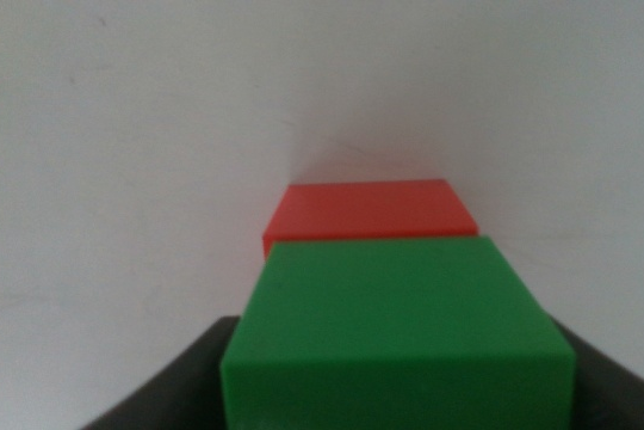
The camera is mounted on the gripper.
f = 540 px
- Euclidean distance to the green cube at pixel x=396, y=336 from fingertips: 0.030 m
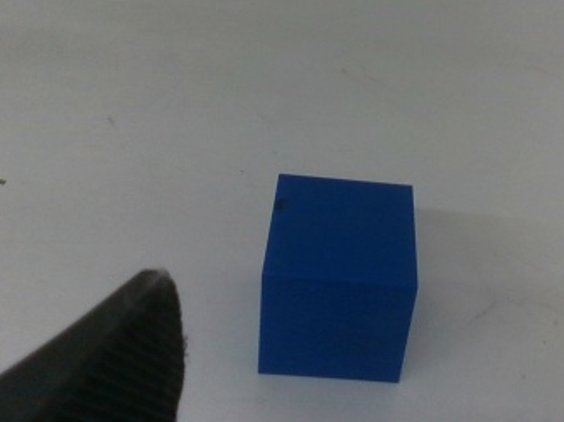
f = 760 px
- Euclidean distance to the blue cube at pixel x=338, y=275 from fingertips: 0.121 m
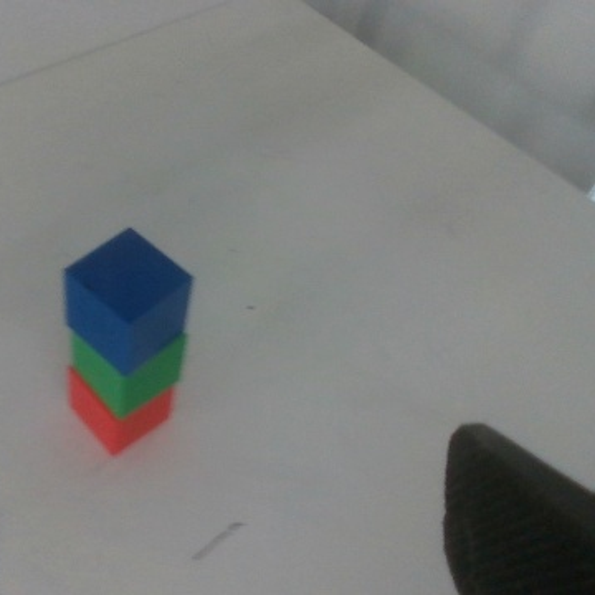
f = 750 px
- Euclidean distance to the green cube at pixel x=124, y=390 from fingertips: 0.323 m
